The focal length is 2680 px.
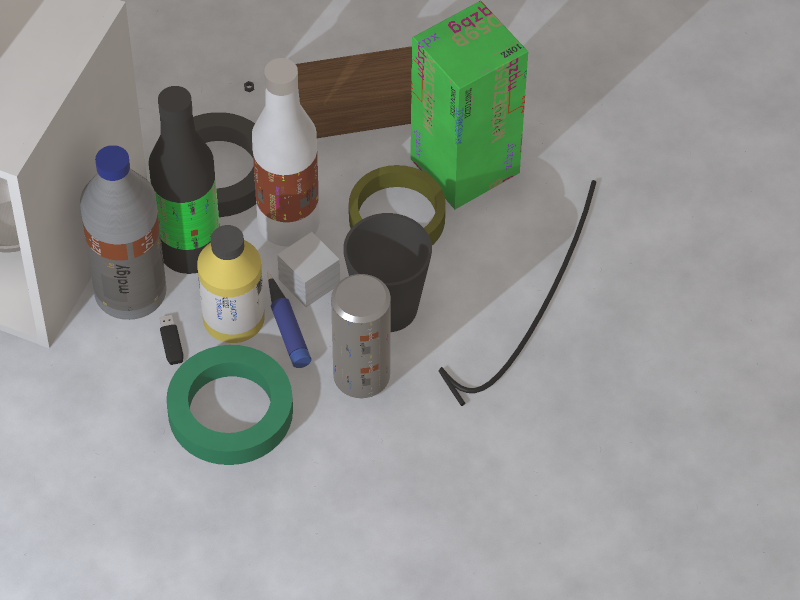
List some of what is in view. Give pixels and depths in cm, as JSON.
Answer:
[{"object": "block", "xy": [308, 269], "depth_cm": 251.3}]

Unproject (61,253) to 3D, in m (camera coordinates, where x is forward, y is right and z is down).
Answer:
(2.457, -0.310, -0.043)

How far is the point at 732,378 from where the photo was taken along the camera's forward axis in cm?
249.8

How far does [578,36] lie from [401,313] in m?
0.407

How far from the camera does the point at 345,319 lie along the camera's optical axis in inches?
93.54

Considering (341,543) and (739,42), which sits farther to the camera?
(739,42)

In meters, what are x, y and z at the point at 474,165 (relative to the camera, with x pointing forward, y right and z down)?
(2.565, 0.071, -0.129)

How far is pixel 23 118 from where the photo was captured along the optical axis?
2324 millimetres

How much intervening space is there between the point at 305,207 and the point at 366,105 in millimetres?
147

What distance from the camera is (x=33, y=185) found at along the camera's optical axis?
2332 millimetres

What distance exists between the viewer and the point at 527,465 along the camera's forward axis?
8.018 feet

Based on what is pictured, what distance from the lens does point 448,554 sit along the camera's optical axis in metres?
2.392

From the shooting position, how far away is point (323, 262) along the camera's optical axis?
2.518 meters

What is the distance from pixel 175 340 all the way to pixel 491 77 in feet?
1.260

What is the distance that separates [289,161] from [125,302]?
206mm

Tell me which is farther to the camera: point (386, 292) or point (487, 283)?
point (487, 283)

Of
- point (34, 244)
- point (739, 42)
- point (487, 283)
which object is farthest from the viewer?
point (739, 42)

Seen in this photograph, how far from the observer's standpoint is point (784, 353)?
2.513m
